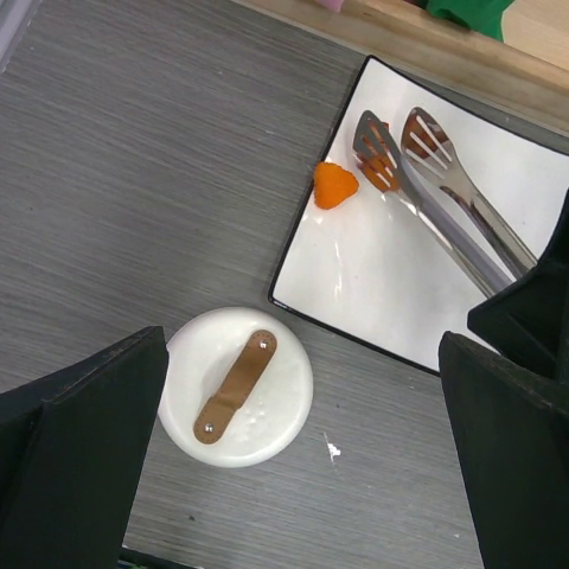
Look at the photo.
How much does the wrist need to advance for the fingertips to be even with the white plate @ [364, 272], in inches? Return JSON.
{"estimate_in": 5.7}
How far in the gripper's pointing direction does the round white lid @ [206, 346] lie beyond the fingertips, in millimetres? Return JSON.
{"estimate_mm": 82}
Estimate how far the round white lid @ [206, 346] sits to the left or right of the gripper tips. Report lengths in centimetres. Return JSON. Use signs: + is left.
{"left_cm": 6.5}
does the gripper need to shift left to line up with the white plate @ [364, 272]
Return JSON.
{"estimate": false}
